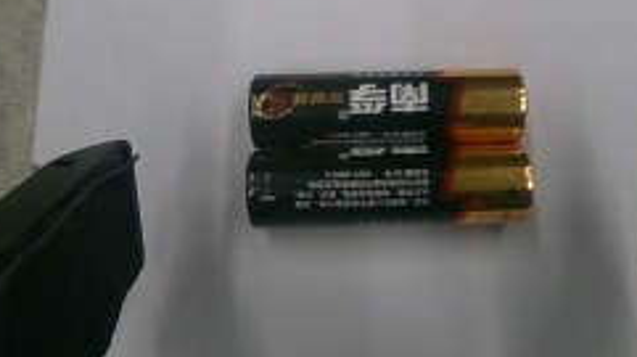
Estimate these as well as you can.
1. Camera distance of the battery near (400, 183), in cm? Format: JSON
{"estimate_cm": 9.8}
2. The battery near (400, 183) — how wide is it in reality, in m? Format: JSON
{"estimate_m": 0.013}
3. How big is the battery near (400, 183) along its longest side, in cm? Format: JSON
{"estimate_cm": 4.9}
